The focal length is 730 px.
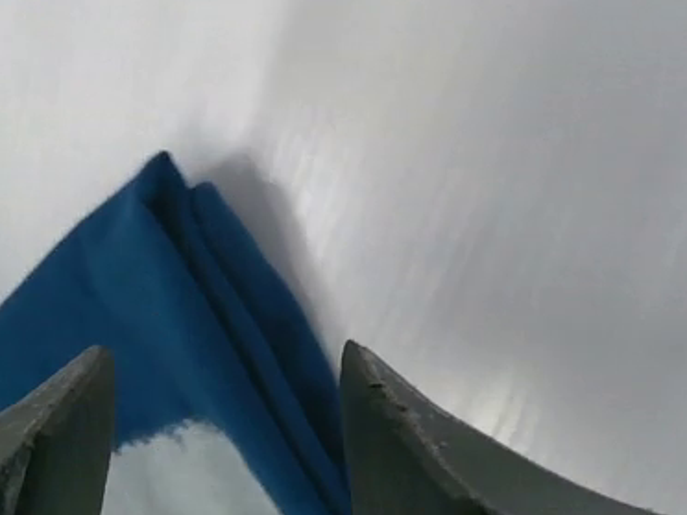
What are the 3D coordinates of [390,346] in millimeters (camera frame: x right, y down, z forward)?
(12, 23, 192)

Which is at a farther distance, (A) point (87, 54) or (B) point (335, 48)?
(A) point (87, 54)

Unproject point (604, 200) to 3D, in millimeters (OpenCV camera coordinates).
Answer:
(57, -13, 167)

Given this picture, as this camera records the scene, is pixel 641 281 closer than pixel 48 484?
No

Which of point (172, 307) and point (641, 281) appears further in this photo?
point (172, 307)

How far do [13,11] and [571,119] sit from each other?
18.9cm

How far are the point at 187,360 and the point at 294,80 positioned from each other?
0.268ft

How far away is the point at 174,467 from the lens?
216 millimetres

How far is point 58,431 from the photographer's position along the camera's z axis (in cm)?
9.4

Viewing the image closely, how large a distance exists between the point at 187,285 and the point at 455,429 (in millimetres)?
109

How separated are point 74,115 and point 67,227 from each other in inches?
1.51

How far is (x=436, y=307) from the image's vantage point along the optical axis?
0.186 meters

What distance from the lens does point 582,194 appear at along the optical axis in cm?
16.9

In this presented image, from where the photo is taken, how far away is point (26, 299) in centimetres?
22.7

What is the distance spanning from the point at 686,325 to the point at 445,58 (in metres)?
0.080

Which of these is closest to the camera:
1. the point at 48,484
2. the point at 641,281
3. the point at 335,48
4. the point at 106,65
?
the point at 48,484

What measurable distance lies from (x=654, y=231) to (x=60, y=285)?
166 mm

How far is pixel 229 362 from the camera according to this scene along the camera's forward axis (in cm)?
19.1

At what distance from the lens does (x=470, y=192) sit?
17.9cm

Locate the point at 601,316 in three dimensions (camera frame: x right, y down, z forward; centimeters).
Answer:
(5.7, 1.3, 17.0)

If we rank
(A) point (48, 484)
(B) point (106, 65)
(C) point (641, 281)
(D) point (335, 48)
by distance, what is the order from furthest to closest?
(B) point (106, 65) → (D) point (335, 48) → (C) point (641, 281) → (A) point (48, 484)

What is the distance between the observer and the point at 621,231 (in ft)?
0.545

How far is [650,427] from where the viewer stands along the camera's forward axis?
6.58 inches
